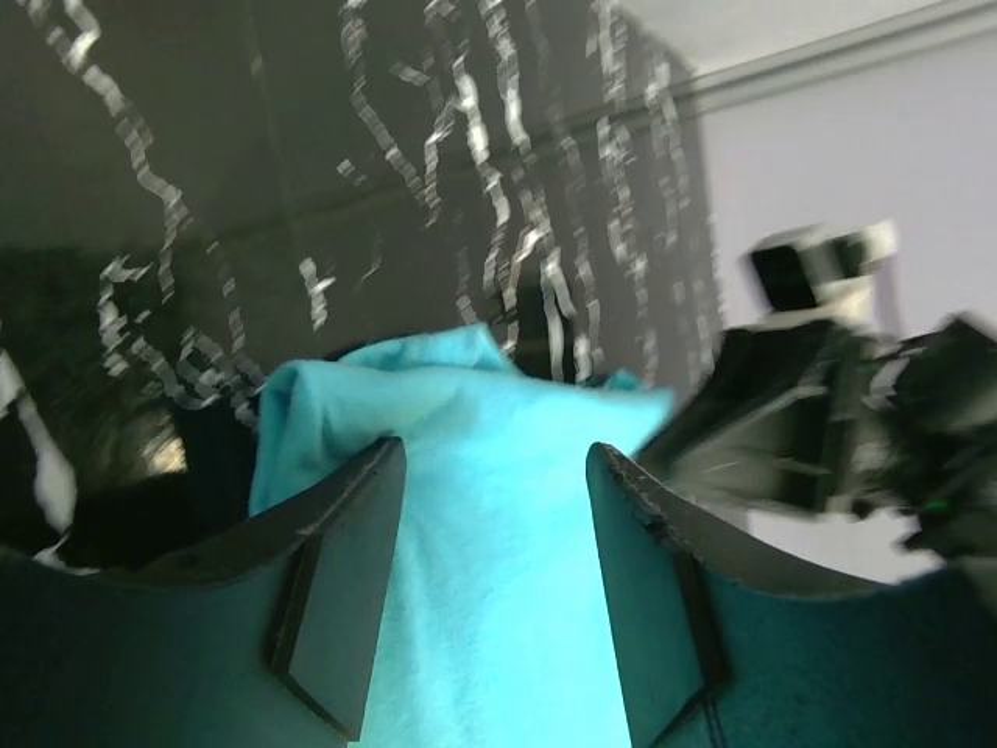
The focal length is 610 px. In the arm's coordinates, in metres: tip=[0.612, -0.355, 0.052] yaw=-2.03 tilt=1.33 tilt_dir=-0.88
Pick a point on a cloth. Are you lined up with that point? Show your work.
Cloth: pixel (496, 658)
Spot straight below the gripper: (414, 461)
Gap right in the picture ≈ 0.045 m
Gap up in the picture ≈ -0.057 m
Picture right, in the arm's axes = (cos(yaw), sin(yaw)) = (cos(-2.03), sin(-2.03)) = (-0.443, -0.896)
Picture up, in the arm's axes = (-sin(yaw), cos(yaw)) = (0.896, -0.443)
Move = gap right × picture right + gap up × picture up = 0.045 × (-0.443, -0.896) + (-0.057) × (0.896, -0.443) = (-0.071, -0.015) m
Target = tip + move = (0.612, -0.355) + (-0.071, -0.015) = (0.541, -0.370) m
Distance to move = √((-0.071)² + (-0.015)²) = 0.073 m
Lined up (within 0.02 m)? 0.073 ≥ 0.02, so no
